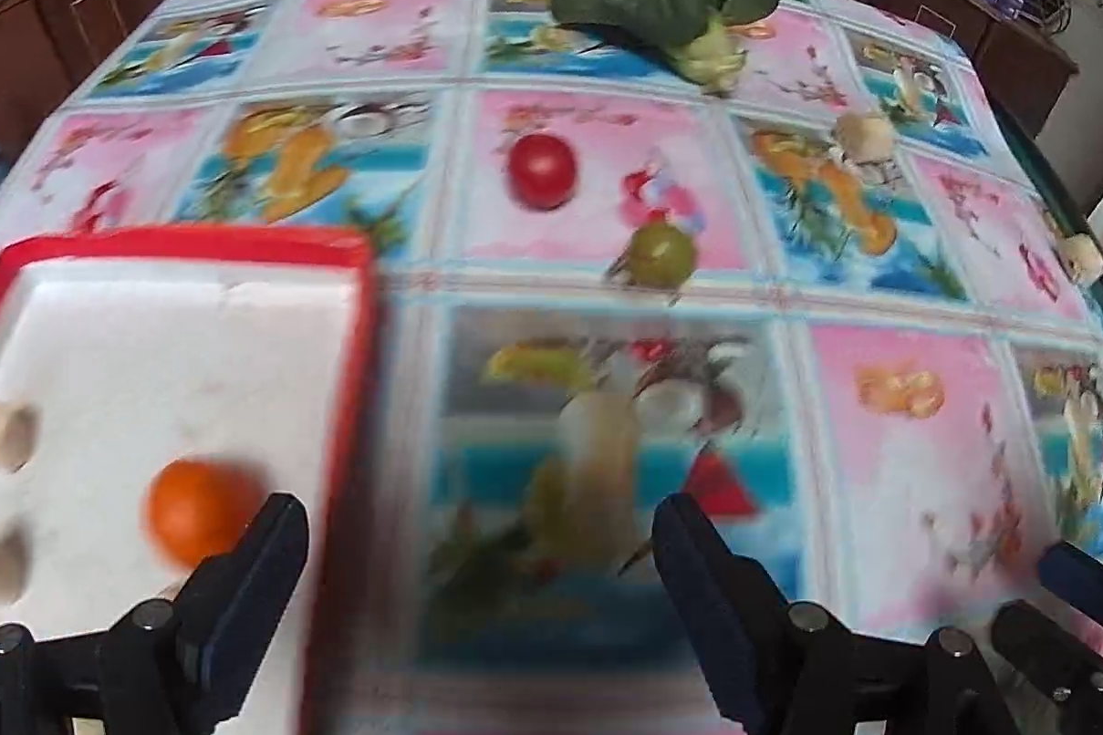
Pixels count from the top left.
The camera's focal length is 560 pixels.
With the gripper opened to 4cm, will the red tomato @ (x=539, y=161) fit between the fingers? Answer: Yes
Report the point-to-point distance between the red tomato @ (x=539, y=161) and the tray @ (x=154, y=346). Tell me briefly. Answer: It comes to 17.1cm.
